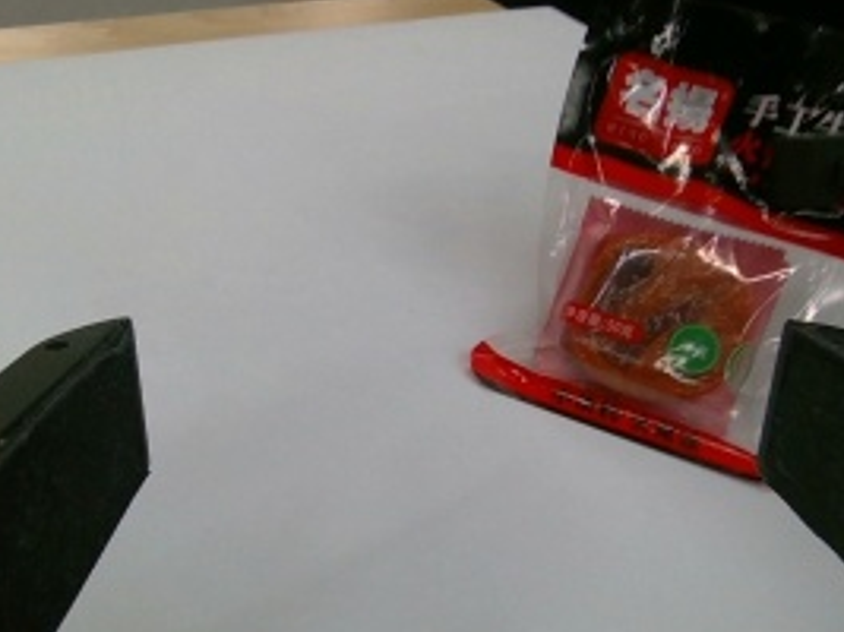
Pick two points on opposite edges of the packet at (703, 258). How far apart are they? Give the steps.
Real span ≈ 14.6 cm
Edge pixels: (639, 437), (788, 21)
Apparent span = sqrt((788 - 639)^2 + (437 - 21)^2) = 442 px
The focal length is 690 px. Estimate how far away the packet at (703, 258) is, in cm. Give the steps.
Distance from the camera = focal length * real span / apparent span = 690 * 14.6 / 442 = 22.8 cm
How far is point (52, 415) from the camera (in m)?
0.073
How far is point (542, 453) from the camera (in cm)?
23.1
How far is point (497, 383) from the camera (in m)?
0.248
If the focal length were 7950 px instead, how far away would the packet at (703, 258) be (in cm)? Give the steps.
Distance from the camera = focal length * real span / apparent span = 7950 * 14.6 / 442 = 262.6 cm
